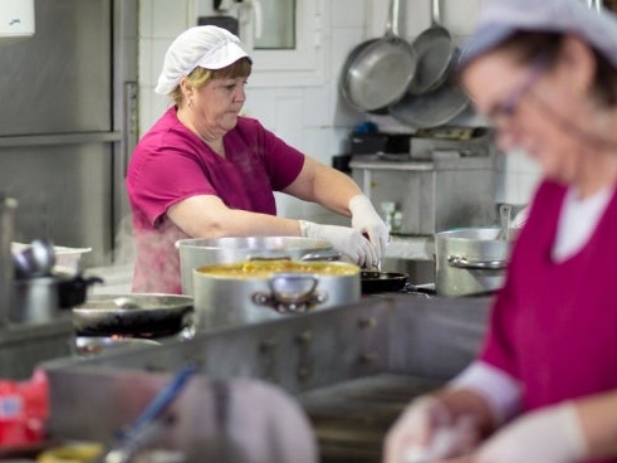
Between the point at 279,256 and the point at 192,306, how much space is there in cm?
28

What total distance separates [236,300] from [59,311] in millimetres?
460

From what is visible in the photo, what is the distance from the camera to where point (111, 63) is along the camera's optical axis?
654 cm

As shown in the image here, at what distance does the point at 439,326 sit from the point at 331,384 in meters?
0.28

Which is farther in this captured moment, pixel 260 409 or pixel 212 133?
pixel 212 133

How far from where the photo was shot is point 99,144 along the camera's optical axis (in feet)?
21.5

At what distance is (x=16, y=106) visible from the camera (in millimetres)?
6212

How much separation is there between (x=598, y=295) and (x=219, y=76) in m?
2.63

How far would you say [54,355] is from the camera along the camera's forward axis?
2.82 meters

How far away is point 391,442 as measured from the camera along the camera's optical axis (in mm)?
2142

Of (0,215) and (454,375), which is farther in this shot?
(454,375)

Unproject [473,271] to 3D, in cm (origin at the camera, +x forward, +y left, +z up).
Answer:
(435, -47, -11)

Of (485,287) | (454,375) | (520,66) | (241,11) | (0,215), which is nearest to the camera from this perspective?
(520,66)

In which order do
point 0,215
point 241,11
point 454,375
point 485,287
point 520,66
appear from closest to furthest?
point 520,66 → point 0,215 → point 454,375 → point 485,287 → point 241,11

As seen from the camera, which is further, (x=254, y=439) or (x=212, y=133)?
(x=212, y=133)

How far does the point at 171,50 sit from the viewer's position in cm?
458

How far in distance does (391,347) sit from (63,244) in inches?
138

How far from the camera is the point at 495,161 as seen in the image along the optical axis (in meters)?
7.14

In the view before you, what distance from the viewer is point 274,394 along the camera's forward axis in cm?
219

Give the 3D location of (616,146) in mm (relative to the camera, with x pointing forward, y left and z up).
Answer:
(2061, -415, 114)

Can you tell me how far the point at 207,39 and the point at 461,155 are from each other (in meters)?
2.65

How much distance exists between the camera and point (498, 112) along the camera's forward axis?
6.70ft

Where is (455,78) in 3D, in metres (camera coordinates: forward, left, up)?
(7.28, -0.70, 0.73)
